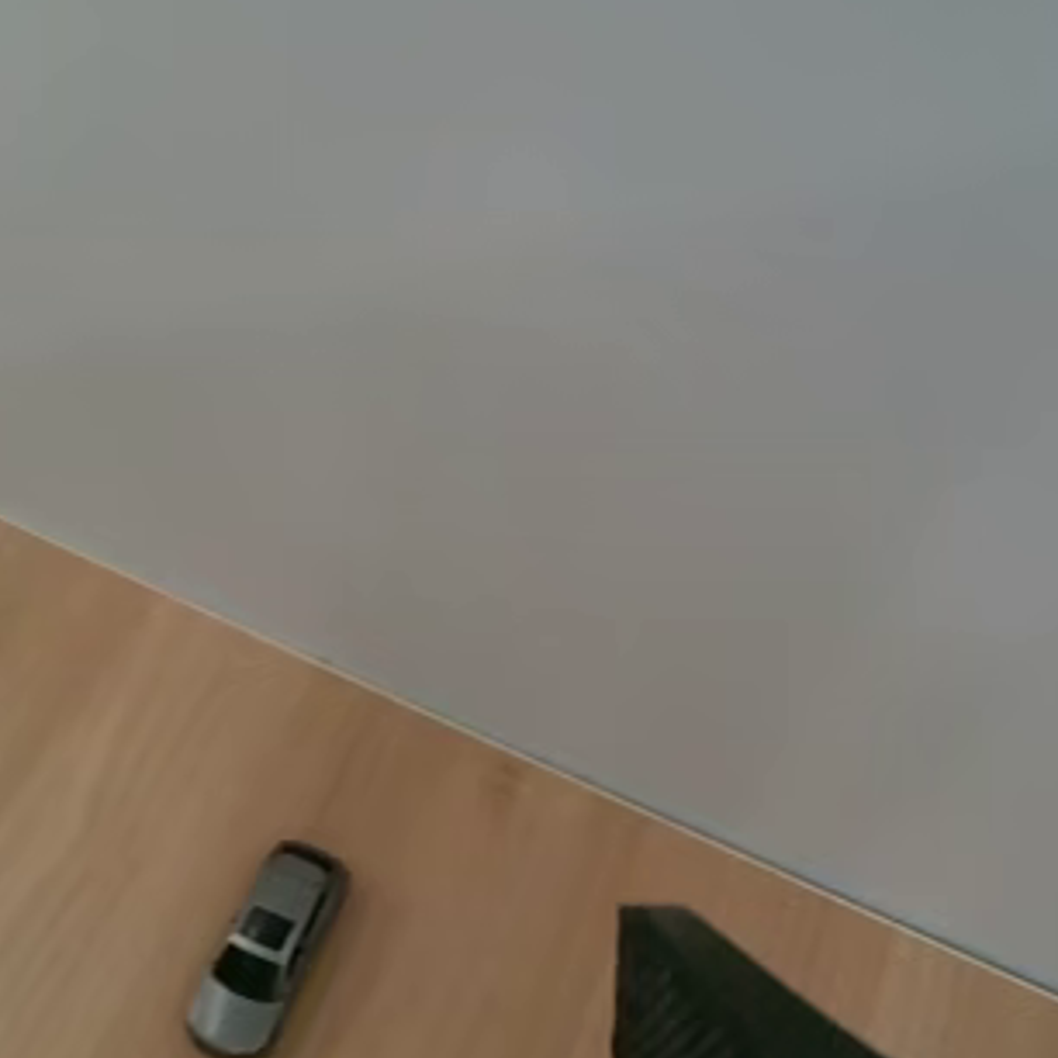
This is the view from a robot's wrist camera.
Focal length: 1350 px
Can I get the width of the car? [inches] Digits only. 1.0
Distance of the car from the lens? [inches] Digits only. 15.1
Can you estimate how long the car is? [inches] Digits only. 2.5
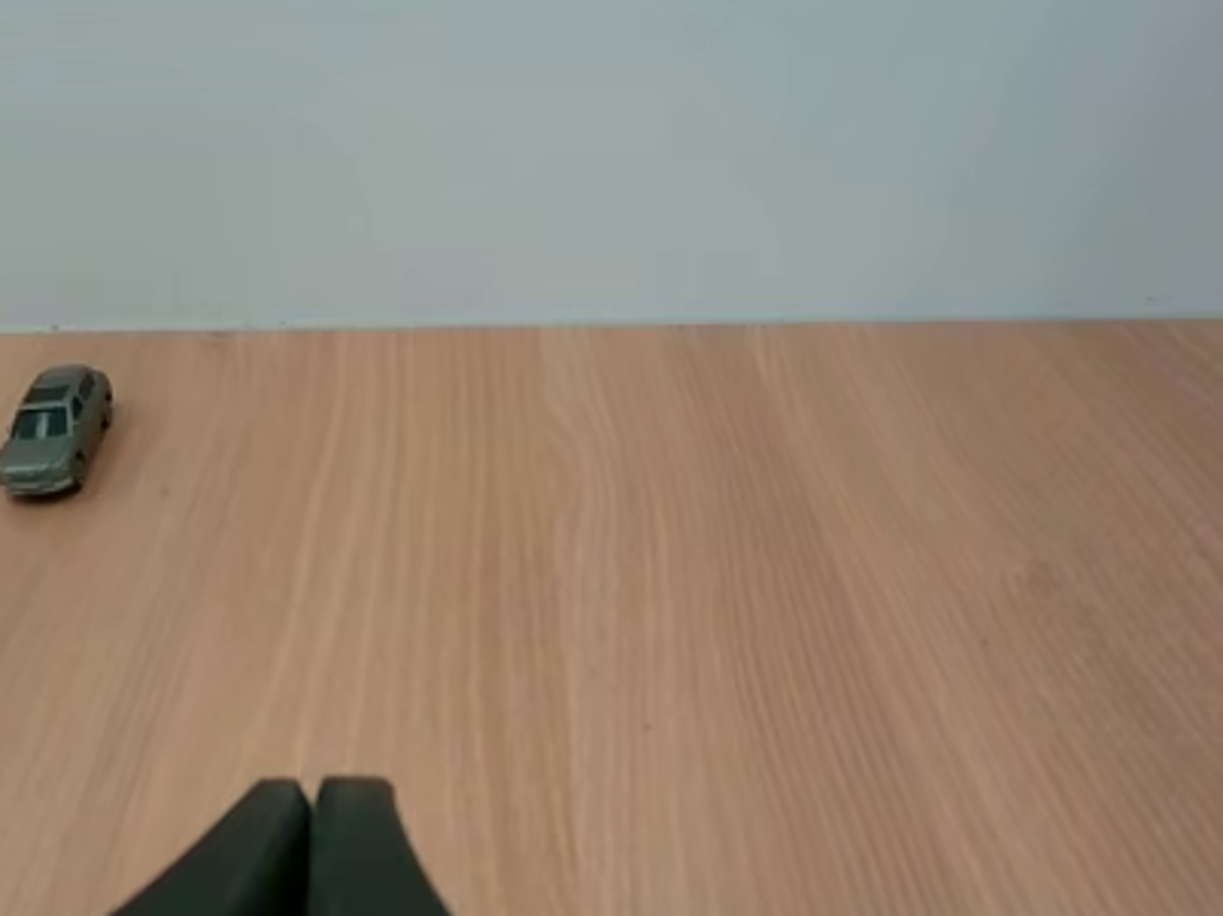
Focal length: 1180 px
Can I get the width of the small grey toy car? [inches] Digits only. 1.1
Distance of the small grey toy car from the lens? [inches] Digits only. 15.5
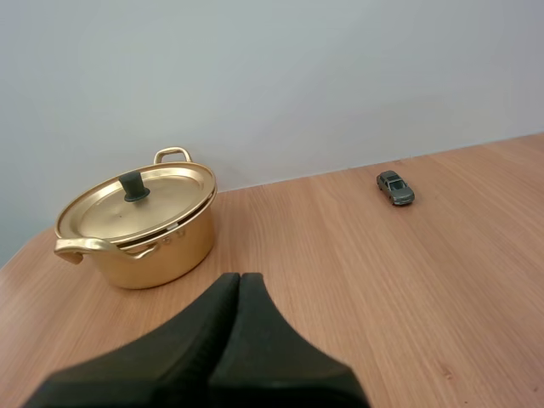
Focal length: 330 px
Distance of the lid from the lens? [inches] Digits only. 13.5
